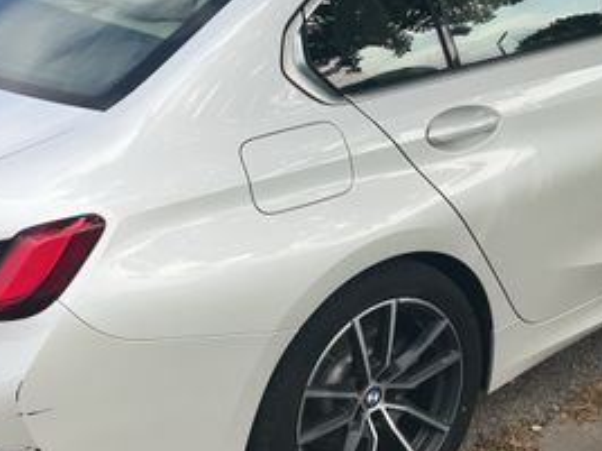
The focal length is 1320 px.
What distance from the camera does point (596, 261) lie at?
3.60m

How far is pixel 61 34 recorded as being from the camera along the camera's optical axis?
3.21 metres

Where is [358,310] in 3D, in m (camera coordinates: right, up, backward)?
(0.13, -0.20, -3.02)

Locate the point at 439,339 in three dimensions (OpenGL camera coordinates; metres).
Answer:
(0.35, -0.29, -3.28)

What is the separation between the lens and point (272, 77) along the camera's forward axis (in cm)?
296

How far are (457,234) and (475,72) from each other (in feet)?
1.42

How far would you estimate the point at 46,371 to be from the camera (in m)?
2.59

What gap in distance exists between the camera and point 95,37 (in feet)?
10.3

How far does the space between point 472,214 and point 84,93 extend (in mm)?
970

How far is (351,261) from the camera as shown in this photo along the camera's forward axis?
294cm

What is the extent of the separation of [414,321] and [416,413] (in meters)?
0.24

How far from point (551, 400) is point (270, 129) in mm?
1547

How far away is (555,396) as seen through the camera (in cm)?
400

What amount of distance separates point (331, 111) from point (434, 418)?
87cm

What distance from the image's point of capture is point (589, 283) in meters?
3.61

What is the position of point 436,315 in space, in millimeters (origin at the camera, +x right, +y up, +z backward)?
(334, -221, -3228)

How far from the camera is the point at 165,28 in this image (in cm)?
307

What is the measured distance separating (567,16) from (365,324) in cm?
112

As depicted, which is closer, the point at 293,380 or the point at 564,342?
the point at 293,380

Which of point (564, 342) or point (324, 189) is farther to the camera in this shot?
point (564, 342)
